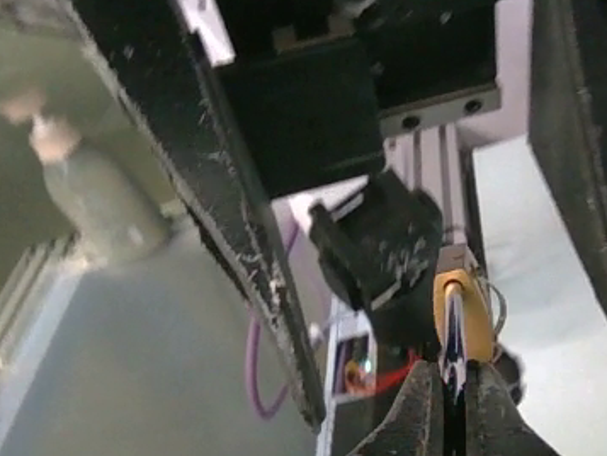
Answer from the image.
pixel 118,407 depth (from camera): 70.2 centimetres
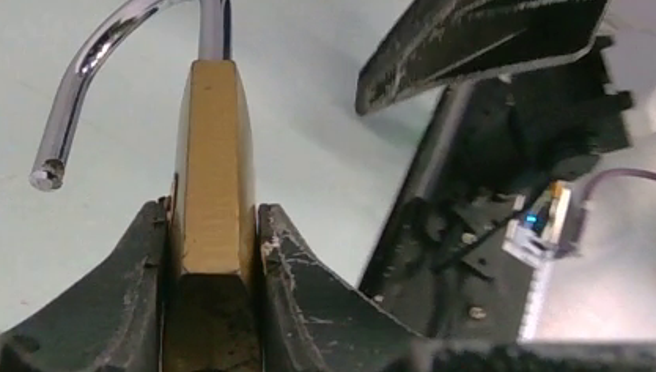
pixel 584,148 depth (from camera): 48.9 centimetres
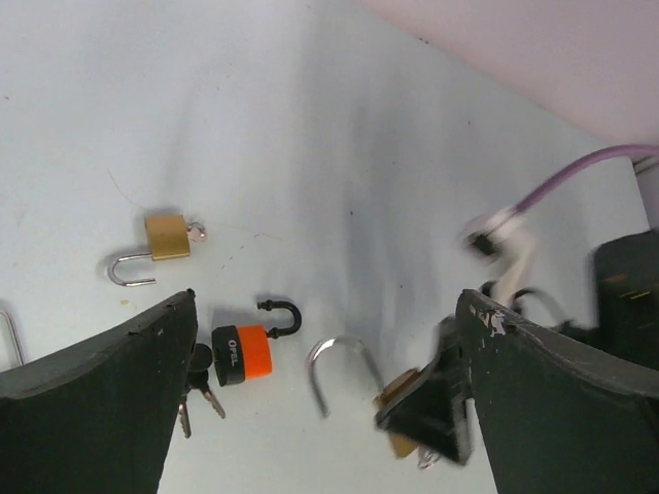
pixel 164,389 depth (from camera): 12.0 centimetres
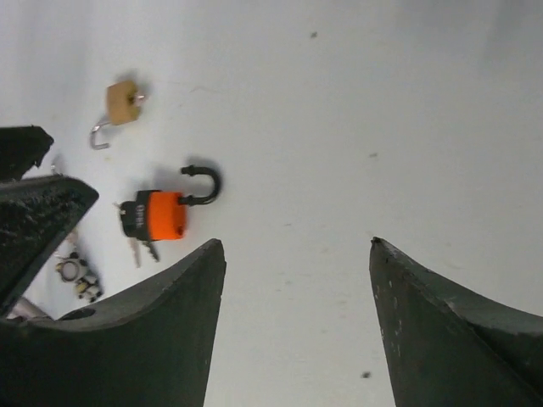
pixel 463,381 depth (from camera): 6.4 centimetres
